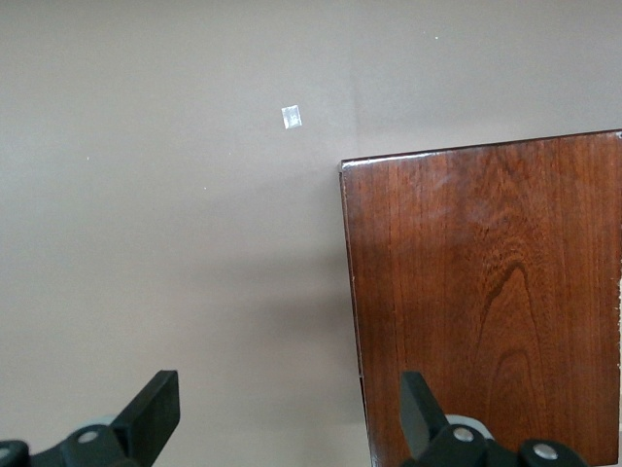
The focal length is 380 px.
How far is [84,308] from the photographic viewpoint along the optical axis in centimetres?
60.3

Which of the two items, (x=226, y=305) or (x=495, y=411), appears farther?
(x=226, y=305)

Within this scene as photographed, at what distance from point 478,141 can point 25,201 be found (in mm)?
687

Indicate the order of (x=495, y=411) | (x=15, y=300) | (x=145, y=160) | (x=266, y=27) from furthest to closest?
(x=15, y=300), (x=145, y=160), (x=266, y=27), (x=495, y=411)

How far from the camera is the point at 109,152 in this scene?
1.832 feet

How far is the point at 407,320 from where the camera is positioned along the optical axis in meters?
0.370

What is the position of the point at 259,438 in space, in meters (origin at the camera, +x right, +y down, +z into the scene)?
(-0.093, 0.338, 0.632)

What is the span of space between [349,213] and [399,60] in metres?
0.294

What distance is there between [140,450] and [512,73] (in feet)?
1.970

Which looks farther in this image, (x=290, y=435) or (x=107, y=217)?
(x=290, y=435)

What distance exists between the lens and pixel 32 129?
1.825 feet

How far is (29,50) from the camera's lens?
0.537 m

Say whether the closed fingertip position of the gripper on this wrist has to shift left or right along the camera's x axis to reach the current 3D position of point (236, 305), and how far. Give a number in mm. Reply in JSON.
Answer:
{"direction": "left", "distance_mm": 111}

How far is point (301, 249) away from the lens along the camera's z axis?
0.574 m

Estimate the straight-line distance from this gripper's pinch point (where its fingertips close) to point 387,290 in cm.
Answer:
21.7

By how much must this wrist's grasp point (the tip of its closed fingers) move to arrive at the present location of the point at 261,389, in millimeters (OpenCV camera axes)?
(-75, 187, 452)

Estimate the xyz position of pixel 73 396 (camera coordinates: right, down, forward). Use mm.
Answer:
(-406, 268, 630)

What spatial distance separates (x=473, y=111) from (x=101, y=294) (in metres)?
0.631

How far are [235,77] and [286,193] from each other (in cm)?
17.9

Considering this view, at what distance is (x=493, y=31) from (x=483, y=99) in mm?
90

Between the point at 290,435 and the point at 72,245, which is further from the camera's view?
the point at 290,435

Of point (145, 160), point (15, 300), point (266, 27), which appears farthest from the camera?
point (15, 300)

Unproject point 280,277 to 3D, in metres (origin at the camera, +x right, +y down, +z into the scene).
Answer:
(-0.052, 0.062, 0.583)

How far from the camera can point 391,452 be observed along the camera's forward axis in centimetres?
39.6

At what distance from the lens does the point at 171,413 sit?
0.472ft

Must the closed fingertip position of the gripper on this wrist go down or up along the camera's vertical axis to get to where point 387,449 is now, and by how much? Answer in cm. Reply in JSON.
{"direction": "down", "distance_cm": 16.1}

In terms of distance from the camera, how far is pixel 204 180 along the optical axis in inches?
22.09
